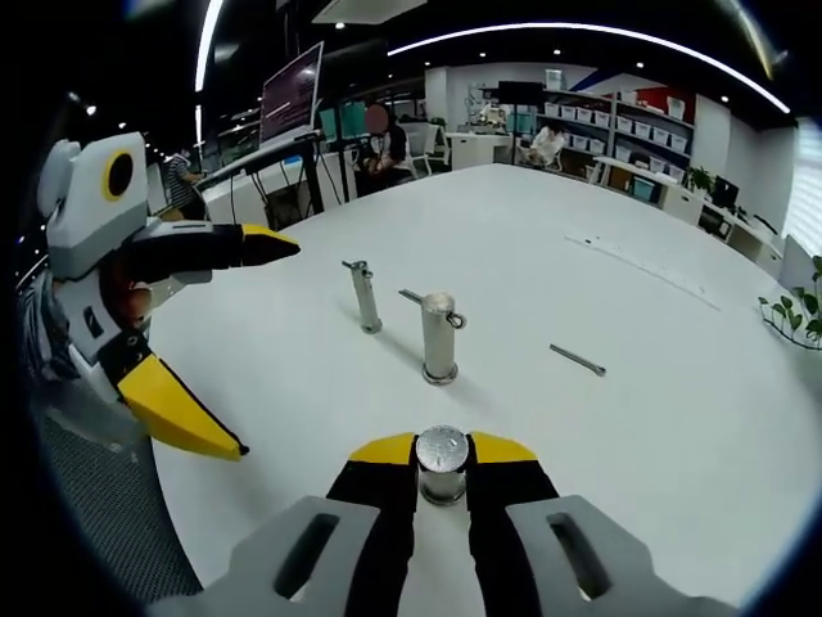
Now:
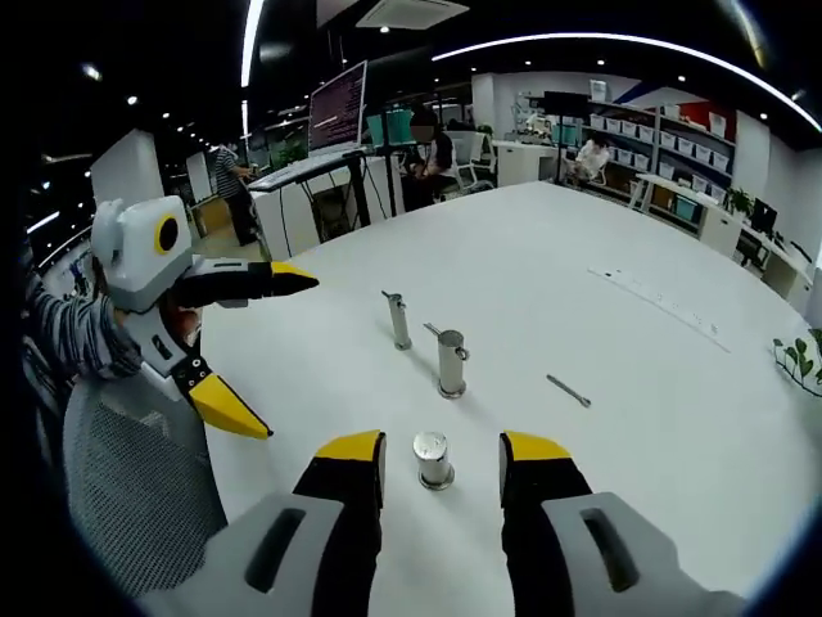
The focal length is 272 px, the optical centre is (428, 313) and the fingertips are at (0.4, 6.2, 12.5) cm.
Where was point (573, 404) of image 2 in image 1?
[585, 374]
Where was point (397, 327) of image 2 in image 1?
[363, 305]
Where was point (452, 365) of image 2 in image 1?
[441, 343]
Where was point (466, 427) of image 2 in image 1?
[464, 418]
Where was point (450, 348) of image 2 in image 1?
[439, 315]
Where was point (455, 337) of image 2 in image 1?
[443, 300]
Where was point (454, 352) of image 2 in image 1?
[444, 321]
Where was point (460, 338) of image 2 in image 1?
[449, 301]
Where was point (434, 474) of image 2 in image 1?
[444, 487]
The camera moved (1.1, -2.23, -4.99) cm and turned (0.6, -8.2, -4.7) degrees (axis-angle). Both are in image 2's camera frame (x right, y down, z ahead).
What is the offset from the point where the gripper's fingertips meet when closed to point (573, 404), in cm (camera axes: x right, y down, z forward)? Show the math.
Match in image 1: (585, 374)
Lens distortion: noticeable, but triangulation still works here
With the camera's turn undone = (585, 374) rotated by (-0.6, 8.2, 4.7) degrees = (636, 399)
Disparity in x = 636 - 573 = 63 px
Pixels from centre = 636 - 428 = 208 px
Depth = (focal length * move right - pixels from centre * move ahead) / disparity = (272 * 1.1 - 208 * (-4.99)) / 63 = (299.2 - (-1037.92)) / 63 = 1337.12 / 63 = 21.2 cm
Right of the camera ~ 13.1 cm
Down from the camera ~ 8.3 cm
Offset = (right, down, depth) - fingertips = (13.1, 8.3, 21.2) - (0.4, 6.2, 12.5) = (12.7, 2.1, 8.7) cm
If I closed now, would that point be between the fingertips? no
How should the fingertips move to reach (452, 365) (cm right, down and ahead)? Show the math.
Match in image 1: (441, 343)
Lens distortion: small
With the camera's turn undone = (441, 343) rotated by (-0.6, 8.2, 4.7) degrees = (478, 349)
Disparity in x = 478 - 452 = 26 px
Pixels from centre = 478 - 428 = 50 px
Depth = (focal length * move right - pixels from centre * move ahead) / disparity = (272 * 1.1 - 50 * (-4.99)) / 26 = (299.2 - (-249.5)) / 26 = 548.7 / 26 = 21.1 cm
Right of the camera = (x - centre x) * depth / focal length = (452 - 428) * 21.1 / 272 = 1.9 cm
Down from the camera = (y - centre y) * depth / focal length = (365 - 313) * 21.1 / 272 = 4.0 cm
Offset = (right, down, depth) - fingertips = (1.9, 4.0, 21.1) - (0.4, 6.2, 12.5) = (1.5, -2.2, 8.6) cm
If I closed now, would that point be between the fingertips? no
